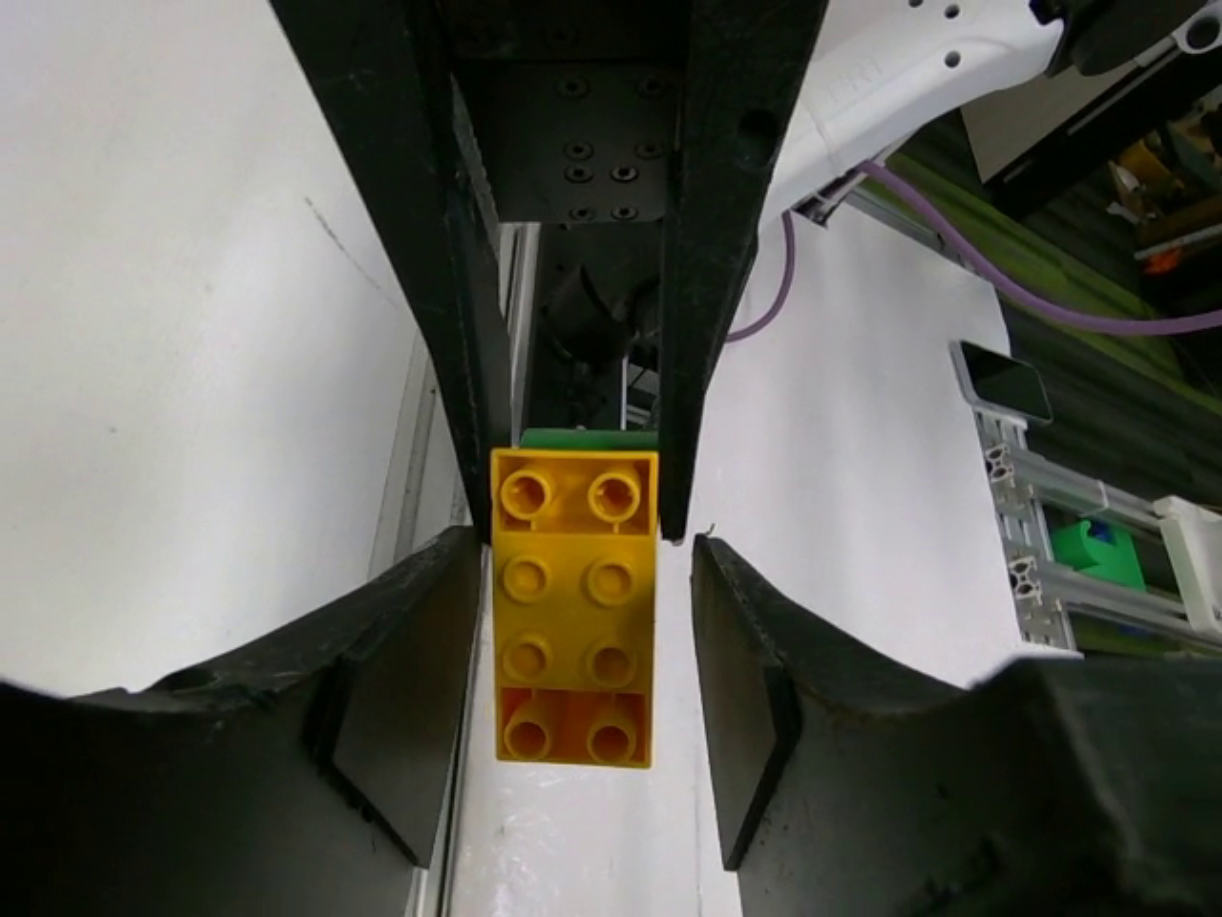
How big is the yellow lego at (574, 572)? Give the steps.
True size ≈ 6.2 cm
Opposite edges: (574, 451), (574, 763)
Size in the image = 763 - 451 = 312 px
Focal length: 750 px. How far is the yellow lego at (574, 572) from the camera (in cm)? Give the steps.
Depth = focal length * true size / size in the image = 750 * 6.2 / 312 = 14.9 cm
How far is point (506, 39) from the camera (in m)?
0.122
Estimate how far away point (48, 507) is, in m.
0.341
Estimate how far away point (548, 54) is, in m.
0.126
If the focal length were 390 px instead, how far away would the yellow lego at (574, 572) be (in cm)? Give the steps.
Depth = focal length * true size / size in the image = 390 * 6.2 / 312 = 7.8 cm
